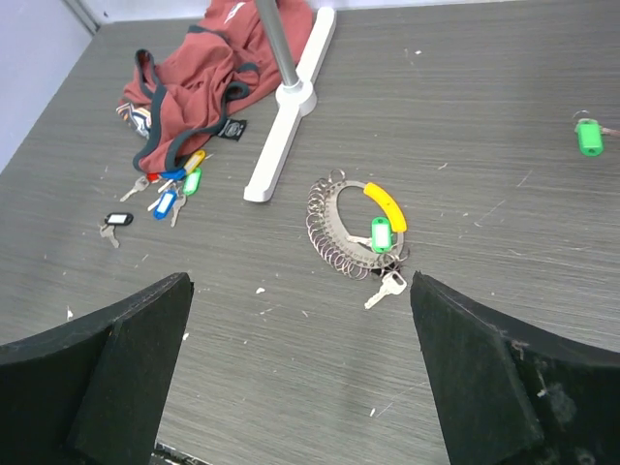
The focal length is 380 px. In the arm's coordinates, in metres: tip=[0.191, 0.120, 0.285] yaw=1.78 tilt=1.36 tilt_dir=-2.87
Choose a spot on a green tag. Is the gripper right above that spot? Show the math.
Green tag: at (382, 230)
Where the gripper would land: (371, 376)
Offset right in the picture ≈ 0.025 m
Offset up in the picture ≈ 0.161 m
Picture right, in the arm's axes = (cos(yaw), sin(yaw)) = (cos(1.78), sin(1.78)) = (-0.208, 0.978)
Picture up, in the arm's axes = (-sin(yaw), cos(yaw)) = (-0.978, -0.208)
Move = offset right · picture right + offset up · picture up = 0.025 · (-0.208, 0.978) + 0.161 · (-0.978, -0.208) = (-0.163, -0.009) m
Target = tip + move = (0.191, 0.120) + (-0.163, -0.009) = (0.028, 0.111) m
Distance to move = √((-0.163)² + (-0.009)²) = 0.163 m
Lined up (within 0.02 m)? 0.163 ≥ 0.02, so no
